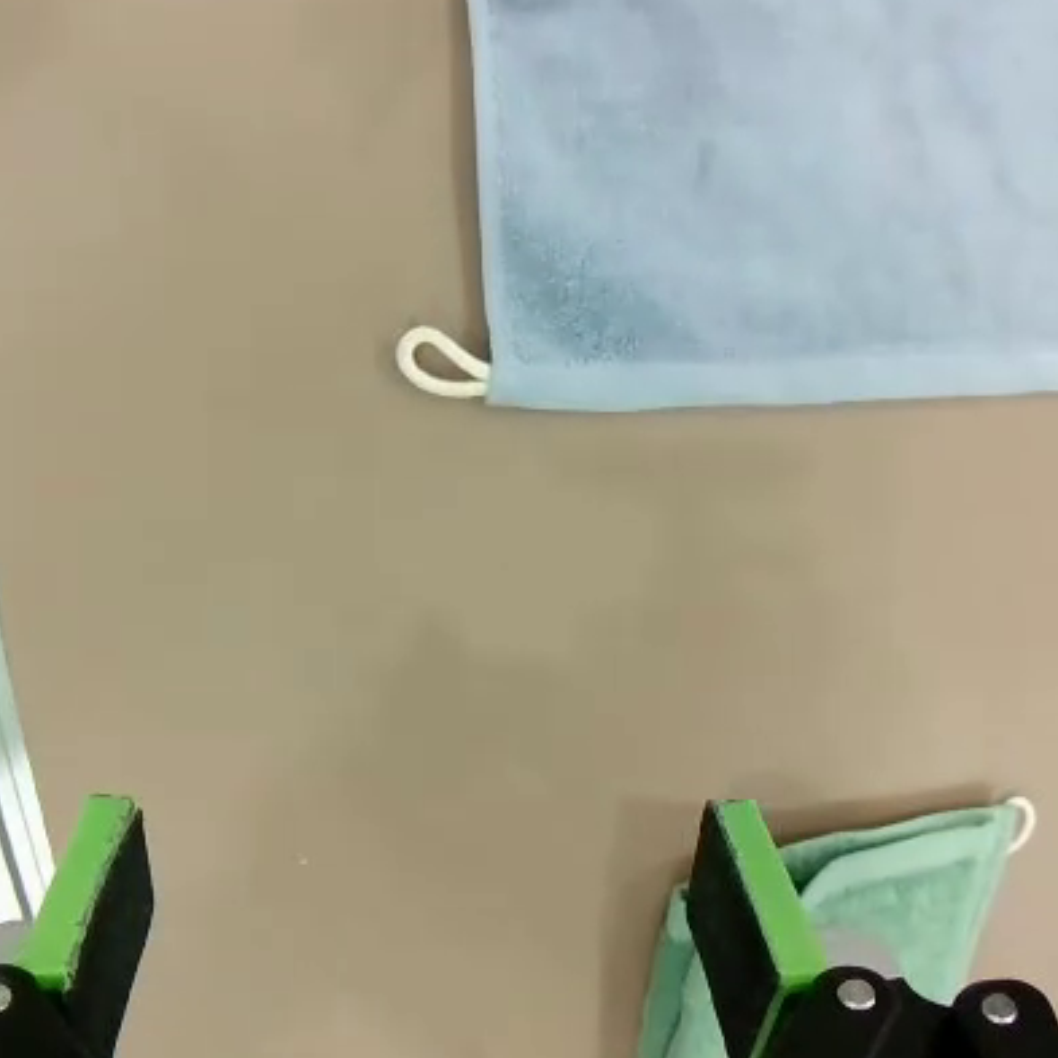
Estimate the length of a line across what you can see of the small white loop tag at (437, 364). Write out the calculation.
True size ~ 3.4 cm
Opposite edges: (400, 339), (484, 397)
Apparent size = sqrt((484 - 400)**2 + (397 - 339)**2) = 102 px
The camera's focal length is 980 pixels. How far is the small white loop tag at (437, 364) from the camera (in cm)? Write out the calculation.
Depth = focal length * true size / apparent size = 980 * 3.4 / 102 = 32.7 cm
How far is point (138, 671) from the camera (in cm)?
32.5
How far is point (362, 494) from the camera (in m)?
0.32
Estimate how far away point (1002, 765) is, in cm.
39.8
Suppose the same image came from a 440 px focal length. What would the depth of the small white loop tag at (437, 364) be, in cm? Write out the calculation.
Depth = focal length * true size / apparent size = 440 * 3.4 / 102 = 14.7 cm
